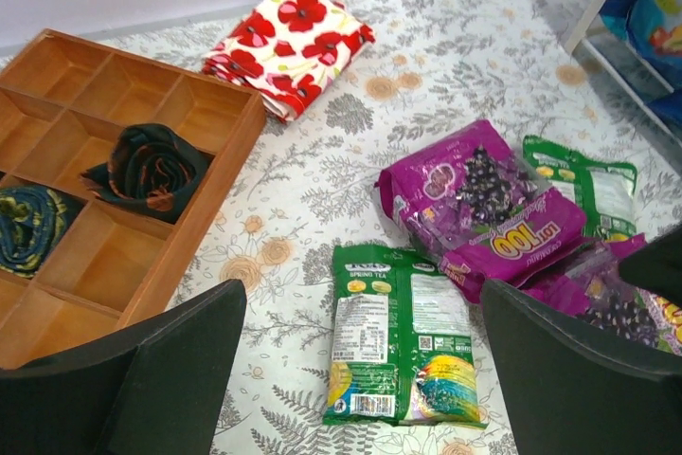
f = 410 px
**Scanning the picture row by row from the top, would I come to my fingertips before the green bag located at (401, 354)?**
Yes.

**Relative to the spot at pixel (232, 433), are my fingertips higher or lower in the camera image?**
The fingertips are higher in the camera image.

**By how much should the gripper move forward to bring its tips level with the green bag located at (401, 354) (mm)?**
That'd be 60 mm.

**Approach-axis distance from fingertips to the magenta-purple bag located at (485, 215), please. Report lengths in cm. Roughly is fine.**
Roughly 17 cm ahead of the tips.

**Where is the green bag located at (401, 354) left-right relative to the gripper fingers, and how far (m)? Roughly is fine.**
Roughly 0.03 m right.

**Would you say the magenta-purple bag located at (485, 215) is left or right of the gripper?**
Right for the magenta-purple bag located at (485, 215).

